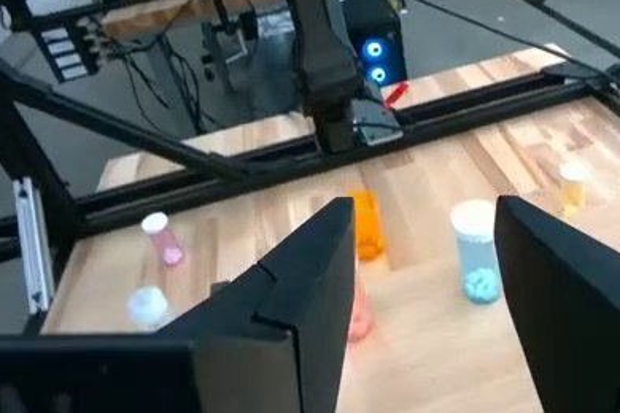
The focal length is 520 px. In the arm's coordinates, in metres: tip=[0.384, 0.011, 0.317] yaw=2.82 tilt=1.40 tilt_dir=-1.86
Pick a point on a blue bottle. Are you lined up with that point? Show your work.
Blue bottle: pixel (474, 250)
Going straight down, the gripper lands: below the image
Gap right in the image ≈ 0.014 m
Gap up in the image ≈ 0.127 m
Image right, in the arm's axes = (cos(yaw), sin(yaw)) = (cos(2.82), sin(2.82)) = (-0.949, 0.316)
Image up, in the arm's axes = (-sin(yaw), cos(yaw)) = (-0.316, -0.949)
Move = gap right * image right + gap up * image up = 0.014 * (-0.949, 0.316) + 0.127 * (-0.316, -0.949) = (-0.053, -0.116) m
New position = tip + move = (0.384, 0.011) + (-0.053, -0.116) = (0.331, -0.105) m
Length of the move = sqrt((-0.053)^2 + (-0.116)^2) = 0.128 m
Lined up (within 0.02 m)? 0.128 >= 0.02, so no
